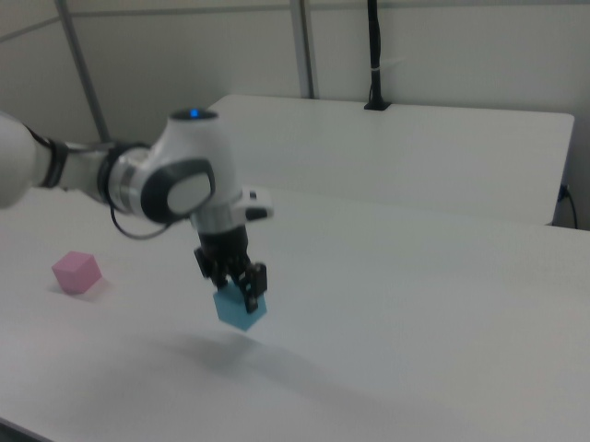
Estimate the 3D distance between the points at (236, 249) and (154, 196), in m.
0.19
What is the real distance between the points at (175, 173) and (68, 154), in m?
0.14
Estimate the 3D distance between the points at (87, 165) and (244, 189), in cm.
23.0
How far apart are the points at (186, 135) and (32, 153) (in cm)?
21.4
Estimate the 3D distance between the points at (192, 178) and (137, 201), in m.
0.07
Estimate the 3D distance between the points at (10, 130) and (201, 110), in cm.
27.2
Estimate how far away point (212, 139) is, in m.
0.76
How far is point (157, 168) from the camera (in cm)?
71.1
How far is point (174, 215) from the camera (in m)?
0.73
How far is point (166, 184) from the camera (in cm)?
70.8
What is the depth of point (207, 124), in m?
0.75
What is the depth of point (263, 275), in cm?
88.4
